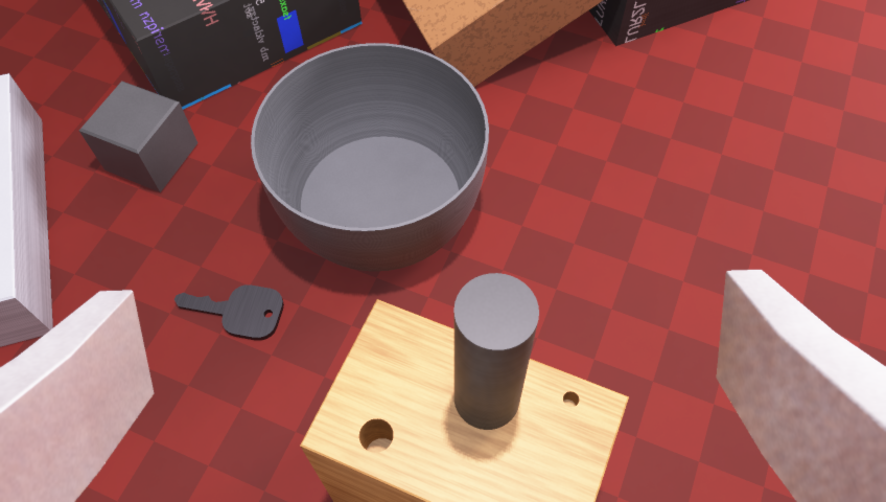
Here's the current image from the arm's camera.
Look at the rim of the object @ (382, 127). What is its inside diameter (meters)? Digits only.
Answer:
0.10
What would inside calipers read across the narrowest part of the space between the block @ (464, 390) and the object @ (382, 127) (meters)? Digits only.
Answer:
0.04
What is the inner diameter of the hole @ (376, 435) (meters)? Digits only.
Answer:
0.01
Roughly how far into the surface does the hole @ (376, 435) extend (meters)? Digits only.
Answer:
0.02
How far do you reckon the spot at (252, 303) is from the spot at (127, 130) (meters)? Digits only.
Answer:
0.10
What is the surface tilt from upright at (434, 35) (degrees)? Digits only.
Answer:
66
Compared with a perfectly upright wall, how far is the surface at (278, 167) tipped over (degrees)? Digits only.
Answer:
13
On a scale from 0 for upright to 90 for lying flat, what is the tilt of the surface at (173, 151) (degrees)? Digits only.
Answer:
0
